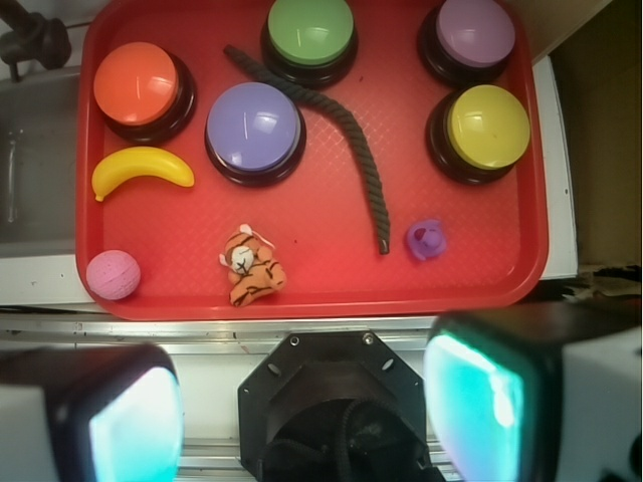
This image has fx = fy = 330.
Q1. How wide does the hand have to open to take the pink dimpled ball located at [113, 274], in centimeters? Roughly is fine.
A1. About 4 cm, judging by the image.

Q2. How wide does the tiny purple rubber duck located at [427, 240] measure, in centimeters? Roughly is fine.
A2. My estimate is 3 cm.

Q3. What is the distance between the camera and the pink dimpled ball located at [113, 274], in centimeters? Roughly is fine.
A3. Maybe 27 cm.

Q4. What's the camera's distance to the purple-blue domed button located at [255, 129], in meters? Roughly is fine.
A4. Roughly 0.26 m.

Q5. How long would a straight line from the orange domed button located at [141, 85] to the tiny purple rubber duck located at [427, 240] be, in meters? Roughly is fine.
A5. Just about 0.27 m.

